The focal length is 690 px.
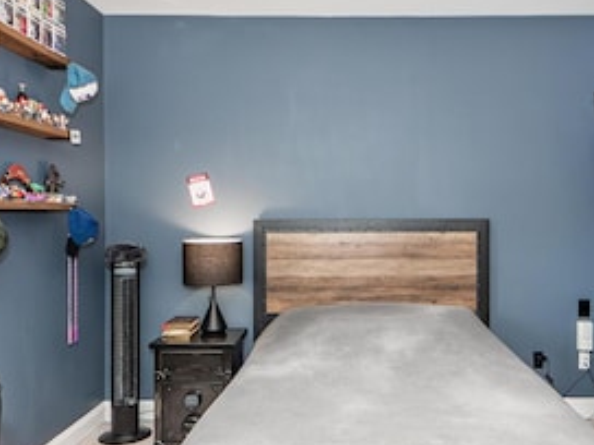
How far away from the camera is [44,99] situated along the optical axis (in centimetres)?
381

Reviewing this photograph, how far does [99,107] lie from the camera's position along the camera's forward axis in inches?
179

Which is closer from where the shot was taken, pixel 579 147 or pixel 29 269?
pixel 29 269

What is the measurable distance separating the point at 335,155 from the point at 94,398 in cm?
216

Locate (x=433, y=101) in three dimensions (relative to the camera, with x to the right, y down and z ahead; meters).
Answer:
(0.87, -0.75, 4.44)

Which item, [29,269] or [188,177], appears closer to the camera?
[29,269]

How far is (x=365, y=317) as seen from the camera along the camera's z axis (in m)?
3.66

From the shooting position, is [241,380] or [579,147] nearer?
[241,380]

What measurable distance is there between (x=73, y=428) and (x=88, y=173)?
1.52m

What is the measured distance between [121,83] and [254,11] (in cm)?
96

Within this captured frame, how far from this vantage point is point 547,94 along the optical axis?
4404mm

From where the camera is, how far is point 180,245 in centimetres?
452

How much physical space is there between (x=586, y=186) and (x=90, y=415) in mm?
3446

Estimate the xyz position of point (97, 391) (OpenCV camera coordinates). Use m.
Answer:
(-1.26, 1.09, 4.44)

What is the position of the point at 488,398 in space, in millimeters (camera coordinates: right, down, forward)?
(690, 635, 2400)

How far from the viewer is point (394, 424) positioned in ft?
7.13

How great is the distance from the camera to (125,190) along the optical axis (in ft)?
15.1

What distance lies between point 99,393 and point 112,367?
1.49 ft

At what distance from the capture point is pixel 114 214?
459cm

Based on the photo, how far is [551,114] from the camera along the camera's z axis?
173 inches

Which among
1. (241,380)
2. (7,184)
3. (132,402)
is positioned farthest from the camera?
(132,402)

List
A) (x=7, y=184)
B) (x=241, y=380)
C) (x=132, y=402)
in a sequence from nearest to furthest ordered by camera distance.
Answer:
(x=241, y=380)
(x=7, y=184)
(x=132, y=402)

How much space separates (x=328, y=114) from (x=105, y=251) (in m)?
1.65
